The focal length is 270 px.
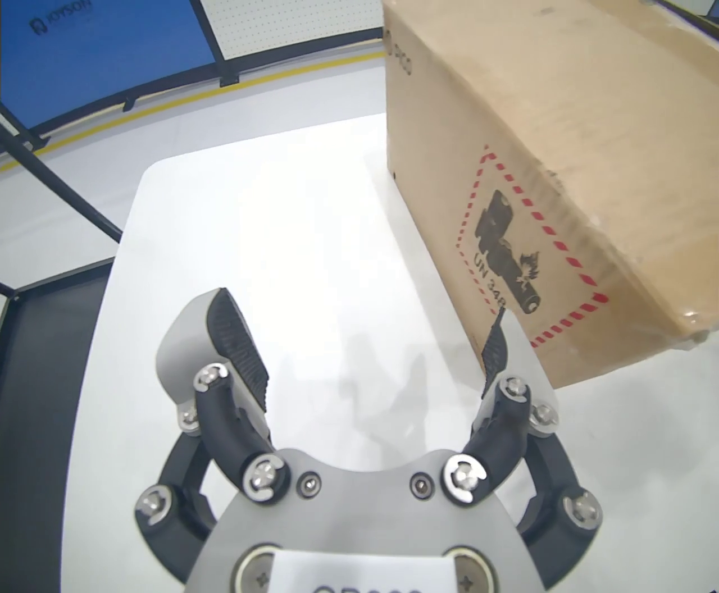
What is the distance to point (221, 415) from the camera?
0.237 ft

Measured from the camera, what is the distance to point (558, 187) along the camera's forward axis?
0.101m

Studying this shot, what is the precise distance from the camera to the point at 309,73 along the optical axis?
1726 mm

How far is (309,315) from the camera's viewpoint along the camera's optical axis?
26.5 cm

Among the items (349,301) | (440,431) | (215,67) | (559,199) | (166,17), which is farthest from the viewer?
(215,67)

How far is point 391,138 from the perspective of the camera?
0.945ft

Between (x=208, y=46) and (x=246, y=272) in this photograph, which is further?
(x=208, y=46)

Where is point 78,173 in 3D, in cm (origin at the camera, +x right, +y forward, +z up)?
(-167.1, 142.8, 71.6)

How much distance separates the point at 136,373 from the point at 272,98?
6.336 ft

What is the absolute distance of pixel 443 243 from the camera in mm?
236

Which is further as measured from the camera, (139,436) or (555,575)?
(139,436)

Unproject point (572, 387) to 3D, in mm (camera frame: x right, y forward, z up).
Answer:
(171, 215, -75)

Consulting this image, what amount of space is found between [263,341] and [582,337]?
241 millimetres

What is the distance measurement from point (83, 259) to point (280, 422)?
1.516 metres

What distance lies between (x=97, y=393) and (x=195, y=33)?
227.7cm

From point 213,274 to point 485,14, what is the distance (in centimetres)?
32.9

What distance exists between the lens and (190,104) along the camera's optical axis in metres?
1.670

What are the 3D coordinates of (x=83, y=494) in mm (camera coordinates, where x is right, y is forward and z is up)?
(-237, 200, -165)

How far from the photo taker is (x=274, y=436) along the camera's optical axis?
0.713 ft

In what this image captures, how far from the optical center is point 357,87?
1607 millimetres

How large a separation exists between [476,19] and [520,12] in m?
0.035

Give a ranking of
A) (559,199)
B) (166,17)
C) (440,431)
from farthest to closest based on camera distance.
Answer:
(166,17), (440,431), (559,199)

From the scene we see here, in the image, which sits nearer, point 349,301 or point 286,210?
point 349,301
